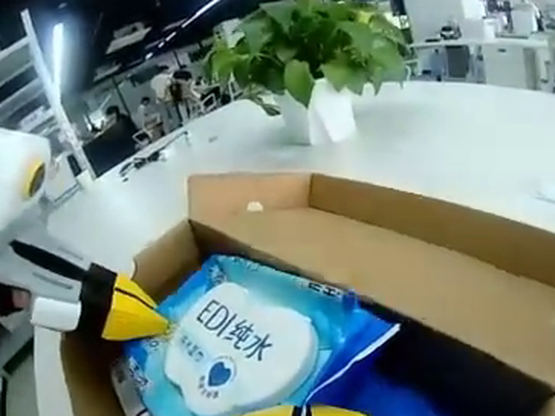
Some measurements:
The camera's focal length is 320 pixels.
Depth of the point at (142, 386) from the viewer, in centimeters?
Estimated at 16.3 cm.
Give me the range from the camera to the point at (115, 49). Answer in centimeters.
Depth: 515.3 cm.
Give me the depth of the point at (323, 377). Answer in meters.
Depth: 0.112 m.
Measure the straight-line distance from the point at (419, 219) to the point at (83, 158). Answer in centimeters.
Best guess: 205.3 cm.
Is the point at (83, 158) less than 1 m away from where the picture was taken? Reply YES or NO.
NO.
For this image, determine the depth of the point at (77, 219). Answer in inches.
About 35.0 in from the camera.
